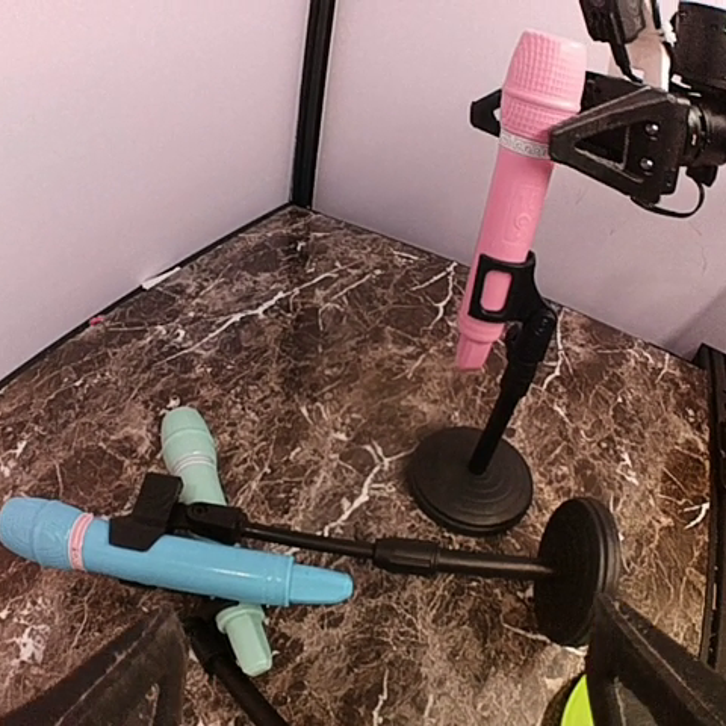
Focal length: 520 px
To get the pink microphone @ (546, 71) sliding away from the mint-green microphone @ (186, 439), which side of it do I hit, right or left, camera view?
left
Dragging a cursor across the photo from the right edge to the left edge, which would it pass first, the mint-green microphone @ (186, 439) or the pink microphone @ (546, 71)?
the pink microphone
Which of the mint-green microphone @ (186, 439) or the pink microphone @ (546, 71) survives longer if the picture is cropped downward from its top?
the mint-green microphone
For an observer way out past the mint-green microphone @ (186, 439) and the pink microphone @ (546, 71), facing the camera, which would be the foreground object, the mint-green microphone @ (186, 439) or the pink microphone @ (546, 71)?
the mint-green microphone
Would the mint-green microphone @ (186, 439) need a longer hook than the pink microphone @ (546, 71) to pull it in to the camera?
yes
